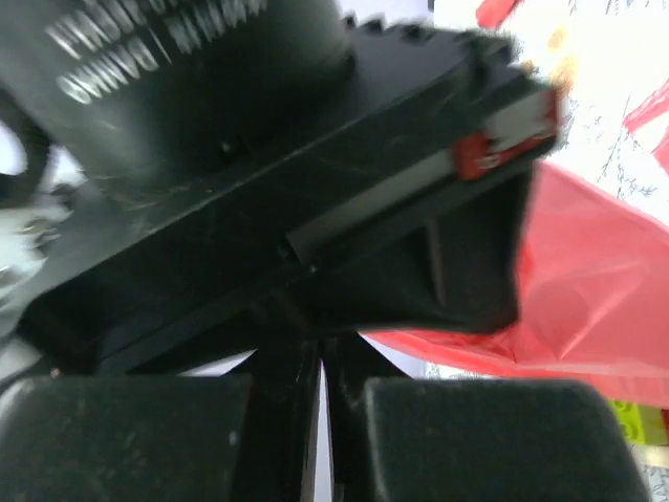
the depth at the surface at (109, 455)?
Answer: 2.9 centimetres
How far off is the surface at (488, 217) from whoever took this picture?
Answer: 9.8 centimetres
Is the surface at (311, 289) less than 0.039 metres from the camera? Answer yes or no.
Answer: no
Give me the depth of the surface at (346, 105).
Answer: 5.9 centimetres
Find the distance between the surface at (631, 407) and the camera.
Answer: 24.9 centimetres
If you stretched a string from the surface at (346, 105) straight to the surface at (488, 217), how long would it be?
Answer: 5.3 centimetres
